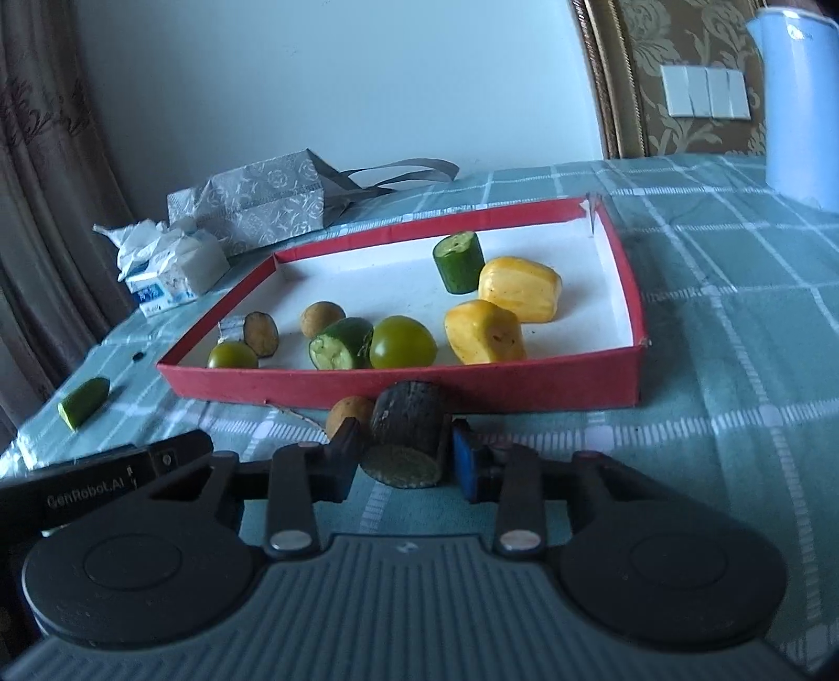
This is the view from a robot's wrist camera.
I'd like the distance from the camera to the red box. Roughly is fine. About 6 in.
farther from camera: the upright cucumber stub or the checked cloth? The upright cucumber stub.
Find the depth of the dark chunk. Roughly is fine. About 5 in.
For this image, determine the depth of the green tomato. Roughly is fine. About 8 in.
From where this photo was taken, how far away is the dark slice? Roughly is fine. About 11 in.
